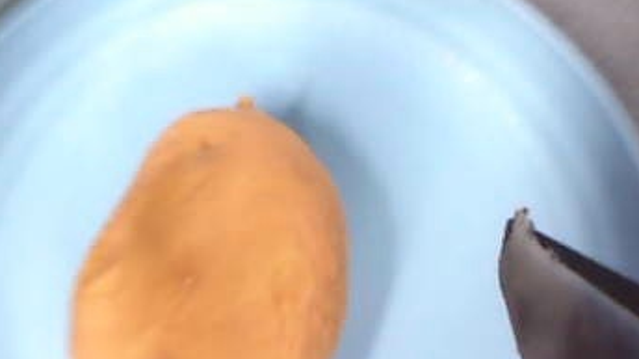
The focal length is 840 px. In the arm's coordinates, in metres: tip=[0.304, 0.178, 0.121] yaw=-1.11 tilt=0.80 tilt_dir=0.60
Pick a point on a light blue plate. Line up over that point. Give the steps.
Light blue plate: at (450, 110)
Spot straight below the gripper: (237, 290)
Offset right in the picture: about 0.055 m
Offset up in the picture: about 0.057 m
Picture right, in the arm's axes = (cos(yaw), sin(yaw)) = (cos(-1.11), sin(-1.11)) = (0.445, -0.896)
Picture up, in the arm's axes = (-sin(yaw), cos(yaw)) = (0.896, 0.445)
Move = offset right * picture right + offset up * picture up = 0.055 * (0.445, -0.896) + 0.057 * (0.896, 0.445) = (0.076, -0.024) m
New position = tip + move = (0.304, 0.178) + (0.076, -0.024) = (0.380, 0.154) m
Distance to move = sqrt(0.076^2 + (-0.024)^2) = 0.080 m
Lined up before moving (within 0.02 m)? 0.080 >= 0.02, so no
